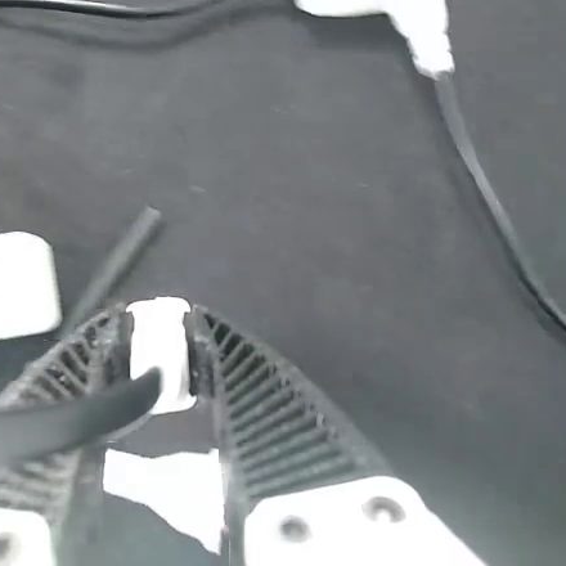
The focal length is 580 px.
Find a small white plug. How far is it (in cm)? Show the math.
Pixel: (162, 364)
Edge pixels: (130, 357), (188, 354)
Span in the image = sqrt((188 - 130)^2 + (357 - 354)^2) = 58 px
Physical span ≈ 1.2 cm
Depth = focal length * physical span / span in the image = 580 * 1.2 / 58 = 12.0 cm
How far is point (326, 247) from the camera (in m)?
0.208
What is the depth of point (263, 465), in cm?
8.8
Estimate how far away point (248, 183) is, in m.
0.214
